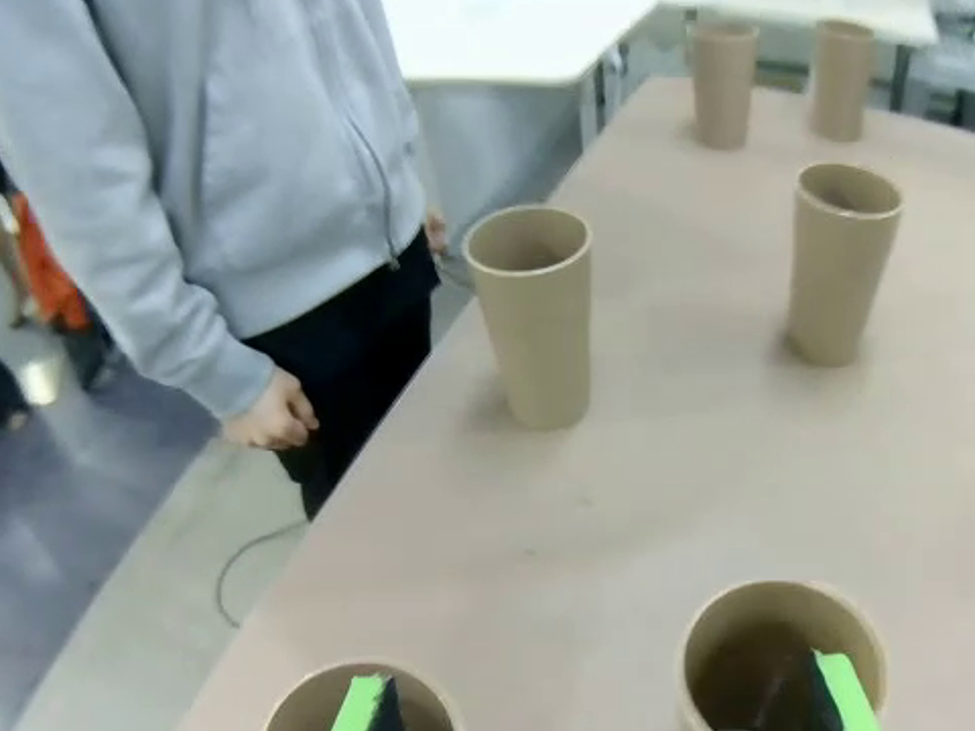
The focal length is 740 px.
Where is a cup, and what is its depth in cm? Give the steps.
Pixel: (553, 384)
Edge pixels: (527, 206), (527, 425)
Span in pixels = 425 - 206 = 219 px
True span ≈ 17.0 cm
Depth = focal length · true span / span in pixels = 740 · 17.0 / 219 = 57.4 cm
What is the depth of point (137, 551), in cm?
168.5
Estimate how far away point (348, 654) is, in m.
0.47
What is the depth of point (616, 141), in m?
0.91
